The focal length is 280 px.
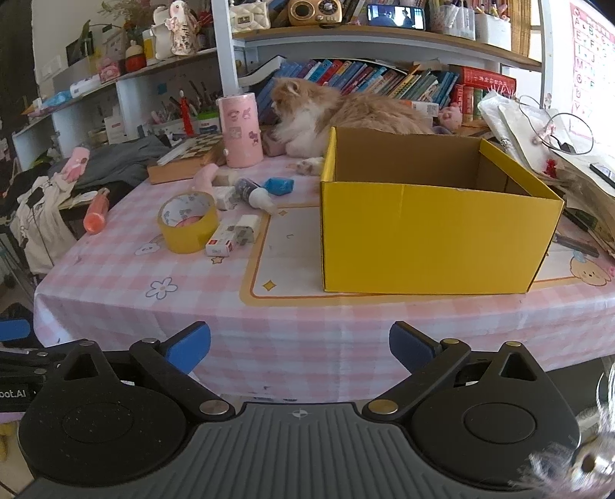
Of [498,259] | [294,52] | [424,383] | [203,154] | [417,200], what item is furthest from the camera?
[294,52]

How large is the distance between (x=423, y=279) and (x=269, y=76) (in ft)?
2.300

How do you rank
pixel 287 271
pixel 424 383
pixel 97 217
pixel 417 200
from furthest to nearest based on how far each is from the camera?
pixel 97 217
pixel 287 271
pixel 417 200
pixel 424 383

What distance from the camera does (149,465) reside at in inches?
1.43

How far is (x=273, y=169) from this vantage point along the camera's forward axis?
57.5 centimetres

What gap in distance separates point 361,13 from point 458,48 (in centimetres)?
31.8

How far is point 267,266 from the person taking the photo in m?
0.325

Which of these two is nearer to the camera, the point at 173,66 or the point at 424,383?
the point at 424,383

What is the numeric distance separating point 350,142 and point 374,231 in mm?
211

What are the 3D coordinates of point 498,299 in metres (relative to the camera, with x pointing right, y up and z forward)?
(0.214, -0.046, 0.250)

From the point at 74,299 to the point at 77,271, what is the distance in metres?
0.070

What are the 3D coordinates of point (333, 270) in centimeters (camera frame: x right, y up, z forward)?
(3.3, -1.3, 26.5)

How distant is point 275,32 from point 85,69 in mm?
888

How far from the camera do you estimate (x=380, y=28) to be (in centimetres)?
53.1

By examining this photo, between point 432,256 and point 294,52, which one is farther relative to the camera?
point 294,52

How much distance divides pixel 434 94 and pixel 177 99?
0.902 meters

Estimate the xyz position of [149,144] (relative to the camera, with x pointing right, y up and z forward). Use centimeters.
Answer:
(-39.8, 30.0, 66.1)

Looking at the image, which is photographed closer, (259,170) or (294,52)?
(259,170)

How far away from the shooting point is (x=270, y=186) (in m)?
0.469

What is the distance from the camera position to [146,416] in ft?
0.157

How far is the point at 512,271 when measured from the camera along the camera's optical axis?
23.6cm

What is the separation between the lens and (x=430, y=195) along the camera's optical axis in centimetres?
20.5

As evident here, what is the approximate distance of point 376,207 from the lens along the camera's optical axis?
0.718 ft
